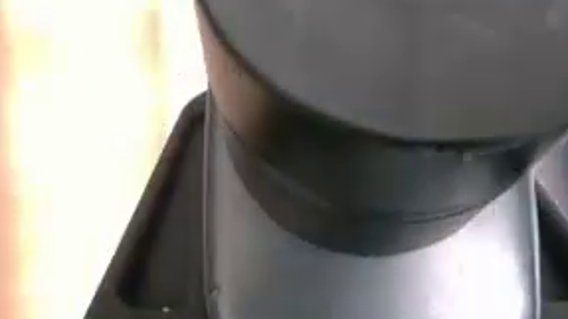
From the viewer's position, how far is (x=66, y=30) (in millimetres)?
662

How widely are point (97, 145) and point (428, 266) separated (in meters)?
0.617

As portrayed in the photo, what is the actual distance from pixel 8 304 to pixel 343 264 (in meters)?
0.656

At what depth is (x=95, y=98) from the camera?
25.81 inches

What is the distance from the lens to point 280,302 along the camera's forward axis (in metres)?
0.075

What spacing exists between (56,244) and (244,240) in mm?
633

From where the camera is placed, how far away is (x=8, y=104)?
67.1 cm

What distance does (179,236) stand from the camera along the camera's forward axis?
9.5 cm

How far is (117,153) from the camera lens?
651 mm

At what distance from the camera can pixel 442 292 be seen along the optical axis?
74 mm

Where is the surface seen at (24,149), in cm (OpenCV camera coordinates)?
(-27.0, -1.1, 66.8)

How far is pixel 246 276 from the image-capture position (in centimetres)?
7.5

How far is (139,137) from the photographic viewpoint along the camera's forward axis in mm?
647

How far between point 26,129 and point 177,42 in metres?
0.266

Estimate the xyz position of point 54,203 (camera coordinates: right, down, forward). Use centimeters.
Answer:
(-23.6, 4.4, 66.2)

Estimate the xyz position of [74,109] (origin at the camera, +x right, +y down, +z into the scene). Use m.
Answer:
(-0.216, -0.051, 0.659)
